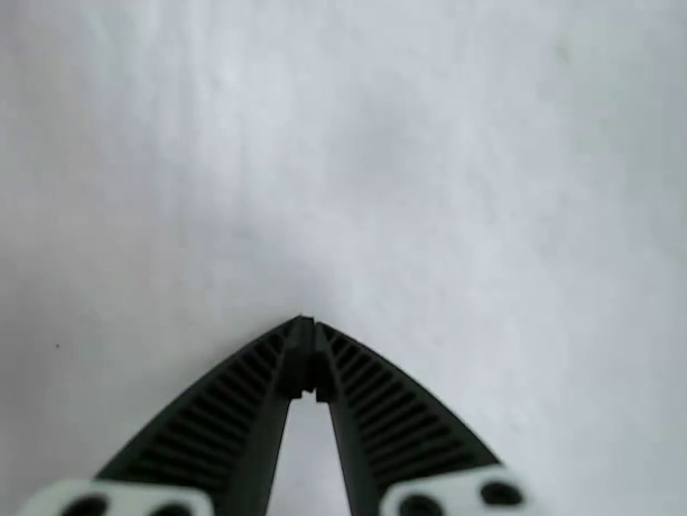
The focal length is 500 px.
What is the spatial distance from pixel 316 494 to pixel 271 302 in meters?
0.055

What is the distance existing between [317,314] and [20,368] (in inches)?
3.22

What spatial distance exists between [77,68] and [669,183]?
13.8cm

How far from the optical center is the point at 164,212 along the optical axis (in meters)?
0.124

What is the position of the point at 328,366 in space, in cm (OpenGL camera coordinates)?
(-0.3, -2.3, -11.0)

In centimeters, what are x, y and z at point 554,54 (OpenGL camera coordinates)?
(4.6, 4.4, -11.2)

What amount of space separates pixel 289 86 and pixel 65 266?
2.84 inches

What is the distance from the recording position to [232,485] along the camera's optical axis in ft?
0.260

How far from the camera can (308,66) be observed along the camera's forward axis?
115mm

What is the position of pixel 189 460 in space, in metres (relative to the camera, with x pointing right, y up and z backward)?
(-0.025, -0.033, -0.083)

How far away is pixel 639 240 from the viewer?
0.119 metres

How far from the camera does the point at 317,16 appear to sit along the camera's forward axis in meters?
0.113

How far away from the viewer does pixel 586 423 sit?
0.128m

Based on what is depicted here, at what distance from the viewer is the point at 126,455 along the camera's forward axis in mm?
83

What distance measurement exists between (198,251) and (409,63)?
6.7cm

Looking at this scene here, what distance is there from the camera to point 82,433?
0.137m

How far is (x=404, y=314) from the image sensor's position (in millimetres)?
126

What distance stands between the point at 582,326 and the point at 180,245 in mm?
100
